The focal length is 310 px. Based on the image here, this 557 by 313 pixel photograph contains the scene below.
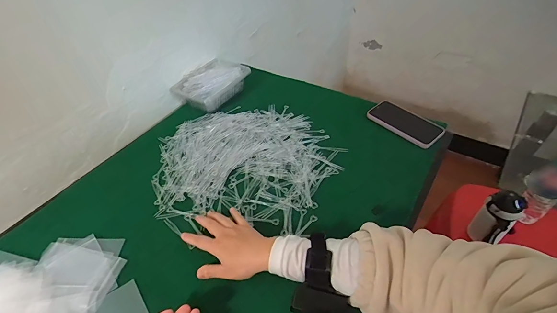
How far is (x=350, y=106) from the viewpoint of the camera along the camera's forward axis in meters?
0.73

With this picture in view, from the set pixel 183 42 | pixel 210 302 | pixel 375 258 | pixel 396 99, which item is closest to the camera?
pixel 375 258

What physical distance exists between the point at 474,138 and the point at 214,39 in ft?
4.36

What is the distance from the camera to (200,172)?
0.62m

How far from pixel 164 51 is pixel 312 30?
66.7 cm

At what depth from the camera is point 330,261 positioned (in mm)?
418

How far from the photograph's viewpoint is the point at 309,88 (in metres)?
0.78

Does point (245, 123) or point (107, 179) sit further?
point (107, 179)

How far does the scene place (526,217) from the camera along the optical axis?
2.606ft

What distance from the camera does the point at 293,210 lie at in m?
0.55

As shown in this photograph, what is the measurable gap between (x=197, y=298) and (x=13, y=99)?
19.42 inches

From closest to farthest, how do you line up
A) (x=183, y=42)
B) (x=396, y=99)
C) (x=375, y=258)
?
1. (x=375, y=258)
2. (x=183, y=42)
3. (x=396, y=99)

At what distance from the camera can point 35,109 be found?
1.902ft

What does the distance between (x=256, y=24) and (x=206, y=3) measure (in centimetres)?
18.8

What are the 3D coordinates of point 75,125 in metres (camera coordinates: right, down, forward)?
(-0.410, -0.063, 0.619)

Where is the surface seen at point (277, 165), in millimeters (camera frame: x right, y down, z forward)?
(-2, 19, 620)

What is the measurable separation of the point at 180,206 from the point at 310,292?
290 millimetres

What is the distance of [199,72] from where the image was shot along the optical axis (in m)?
0.78

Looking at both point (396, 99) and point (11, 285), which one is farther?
point (396, 99)

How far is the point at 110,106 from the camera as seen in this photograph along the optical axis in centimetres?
64.7

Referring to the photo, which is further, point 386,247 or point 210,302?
point 210,302

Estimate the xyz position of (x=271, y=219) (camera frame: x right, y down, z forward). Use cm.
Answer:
(-1.2, 11.2, 53.7)
